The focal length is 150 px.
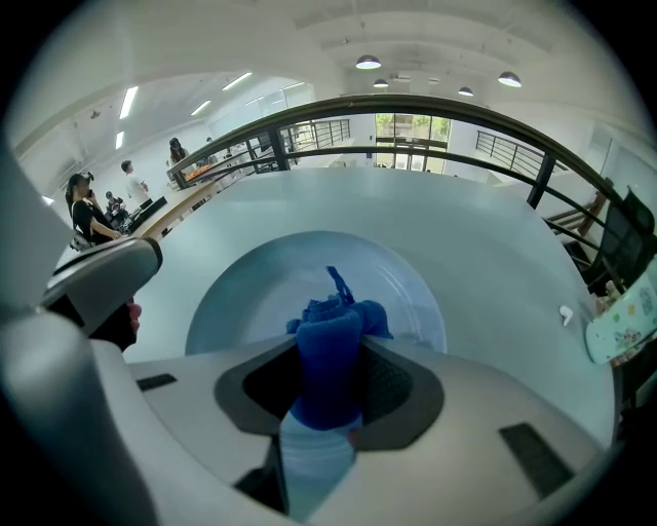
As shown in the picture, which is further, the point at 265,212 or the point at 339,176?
the point at 339,176

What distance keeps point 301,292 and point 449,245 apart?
9.29 inches

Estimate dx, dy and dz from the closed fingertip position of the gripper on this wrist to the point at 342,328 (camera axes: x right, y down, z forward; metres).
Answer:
(0.015, -0.013, -0.028)

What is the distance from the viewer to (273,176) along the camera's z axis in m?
0.588

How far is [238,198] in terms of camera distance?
1.526 ft

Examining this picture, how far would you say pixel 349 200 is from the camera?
1.106ft

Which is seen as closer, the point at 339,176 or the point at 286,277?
the point at 286,277

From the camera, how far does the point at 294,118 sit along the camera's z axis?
586mm

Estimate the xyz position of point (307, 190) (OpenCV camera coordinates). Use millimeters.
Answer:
(-57, -179, 410)

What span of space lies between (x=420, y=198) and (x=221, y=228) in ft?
1.594

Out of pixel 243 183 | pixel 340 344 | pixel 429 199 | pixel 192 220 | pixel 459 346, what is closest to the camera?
pixel 340 344

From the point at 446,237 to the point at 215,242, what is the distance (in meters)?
0.453

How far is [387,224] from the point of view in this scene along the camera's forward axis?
0.855ft

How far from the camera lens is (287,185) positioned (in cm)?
47.0

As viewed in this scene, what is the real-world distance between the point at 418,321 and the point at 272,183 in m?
0.579

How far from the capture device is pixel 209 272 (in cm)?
23.1

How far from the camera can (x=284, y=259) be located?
0.209m

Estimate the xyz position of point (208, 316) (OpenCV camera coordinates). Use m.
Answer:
(-0.138, 0.073, 0.145)

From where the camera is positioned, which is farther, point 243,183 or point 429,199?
point 243,183

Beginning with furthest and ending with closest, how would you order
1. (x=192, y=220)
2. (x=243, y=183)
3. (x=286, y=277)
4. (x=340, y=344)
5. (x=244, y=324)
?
(x=243, y=183) → (x=192, y=220) → (x=286, y=277) → (x=244, y=324) → (x=340, y=344)

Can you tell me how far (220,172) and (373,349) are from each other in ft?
4.736

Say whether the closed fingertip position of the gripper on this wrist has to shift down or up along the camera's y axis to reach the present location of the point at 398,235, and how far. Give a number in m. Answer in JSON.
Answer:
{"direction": "up", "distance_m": 0.084}

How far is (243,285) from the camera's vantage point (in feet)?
0.606

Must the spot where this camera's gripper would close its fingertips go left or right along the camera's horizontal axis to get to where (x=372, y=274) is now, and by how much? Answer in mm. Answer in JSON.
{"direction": "right", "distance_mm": 59}

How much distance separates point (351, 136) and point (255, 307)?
7.619m

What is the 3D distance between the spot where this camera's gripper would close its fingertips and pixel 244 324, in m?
0.105

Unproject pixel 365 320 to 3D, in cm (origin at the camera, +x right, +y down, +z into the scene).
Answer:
(2.6, 4.5, 9.9)
